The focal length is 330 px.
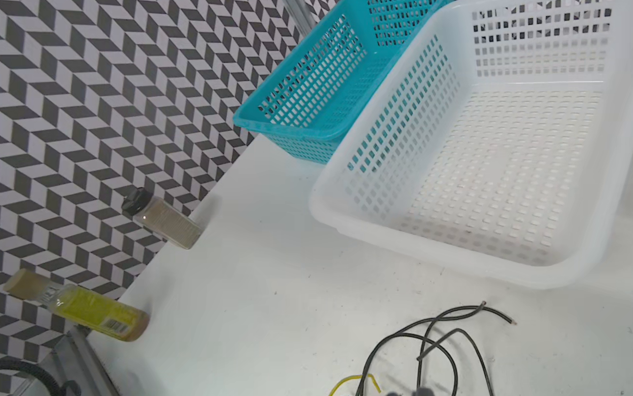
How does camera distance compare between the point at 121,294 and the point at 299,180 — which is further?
the point at 121,294

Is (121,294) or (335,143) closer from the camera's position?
(335,143)

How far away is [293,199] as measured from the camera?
1.890 ft

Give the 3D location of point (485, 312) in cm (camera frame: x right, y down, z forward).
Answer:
(16.2, 10.3, 28.4)

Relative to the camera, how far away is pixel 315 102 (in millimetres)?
673

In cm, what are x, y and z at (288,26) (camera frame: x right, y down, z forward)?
(-5.2, -37.5, 83.5)

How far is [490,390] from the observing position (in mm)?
244

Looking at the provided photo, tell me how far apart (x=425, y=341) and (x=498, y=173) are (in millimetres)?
211

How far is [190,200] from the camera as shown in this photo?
2.499 feet

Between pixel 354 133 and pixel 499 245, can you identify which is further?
pixel 354 133

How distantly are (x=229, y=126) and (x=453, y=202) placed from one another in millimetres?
554

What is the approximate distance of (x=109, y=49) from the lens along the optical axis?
650 millimetres

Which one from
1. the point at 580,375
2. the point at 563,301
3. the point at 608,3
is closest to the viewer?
the point at 580,375

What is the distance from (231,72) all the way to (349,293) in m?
0.562

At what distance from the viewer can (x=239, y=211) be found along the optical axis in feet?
2.116

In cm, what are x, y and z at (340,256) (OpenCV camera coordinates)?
(3.6, 7.5, 44.1)

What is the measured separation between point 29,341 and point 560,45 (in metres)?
0.903

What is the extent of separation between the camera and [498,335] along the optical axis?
0.872ft

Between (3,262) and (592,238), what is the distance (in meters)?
0.774

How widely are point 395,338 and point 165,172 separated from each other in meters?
0.570

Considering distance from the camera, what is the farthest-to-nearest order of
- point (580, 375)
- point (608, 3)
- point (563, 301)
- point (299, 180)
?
1. point (299, 180)
2. point (608, 3)
3. point (563, 301)
4. point (580, 375)

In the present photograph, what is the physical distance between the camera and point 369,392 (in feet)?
1.020

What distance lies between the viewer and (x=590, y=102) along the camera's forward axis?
34.2 cm
